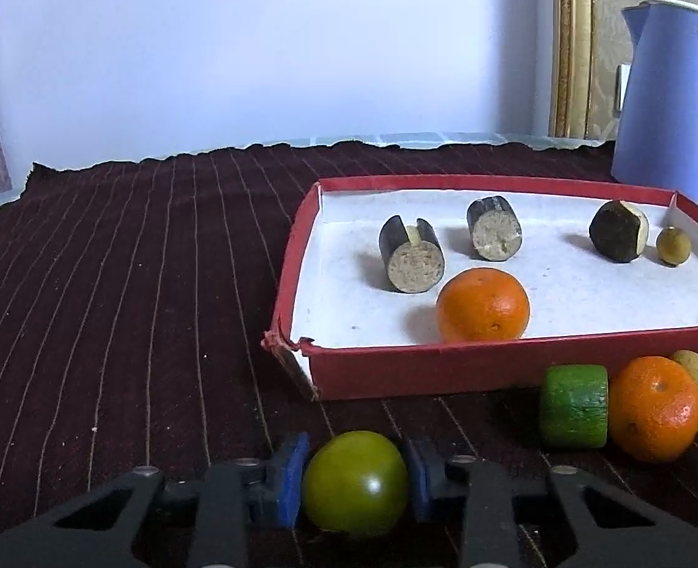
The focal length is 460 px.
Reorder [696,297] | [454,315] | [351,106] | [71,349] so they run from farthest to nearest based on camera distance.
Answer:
[351,106]
[696,297]
[71,349]
[454,315]

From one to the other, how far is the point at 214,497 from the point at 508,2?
3.005 feet

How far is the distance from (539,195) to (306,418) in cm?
25.6

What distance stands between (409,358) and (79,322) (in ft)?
0.66

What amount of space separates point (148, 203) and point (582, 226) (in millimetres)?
391

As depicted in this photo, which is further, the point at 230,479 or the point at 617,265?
the point at 617,265

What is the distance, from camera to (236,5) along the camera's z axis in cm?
74.4

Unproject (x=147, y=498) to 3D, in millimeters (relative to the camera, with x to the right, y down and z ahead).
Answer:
(-40, 41, 78)

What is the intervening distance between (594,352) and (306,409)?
0.12 metres

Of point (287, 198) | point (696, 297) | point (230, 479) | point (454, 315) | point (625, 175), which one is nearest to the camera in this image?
point (230, 479)

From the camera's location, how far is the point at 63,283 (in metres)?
0.29

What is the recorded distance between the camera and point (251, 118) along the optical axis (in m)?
0.86

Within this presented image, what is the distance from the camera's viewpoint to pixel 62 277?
0.30m

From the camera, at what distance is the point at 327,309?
24.3 centimetres

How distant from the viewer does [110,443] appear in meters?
0.16

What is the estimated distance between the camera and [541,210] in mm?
336

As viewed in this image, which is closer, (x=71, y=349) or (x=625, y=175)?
(x=71, y=349)

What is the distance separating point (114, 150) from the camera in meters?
0.88

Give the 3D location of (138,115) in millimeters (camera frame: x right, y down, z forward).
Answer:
(-433, -358, 848)

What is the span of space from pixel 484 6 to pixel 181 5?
567 mm

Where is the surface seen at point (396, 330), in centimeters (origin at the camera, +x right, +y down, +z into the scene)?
(2.3, 2.3, 22.7)

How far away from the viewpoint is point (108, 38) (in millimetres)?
763

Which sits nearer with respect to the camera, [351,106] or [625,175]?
[625,175]
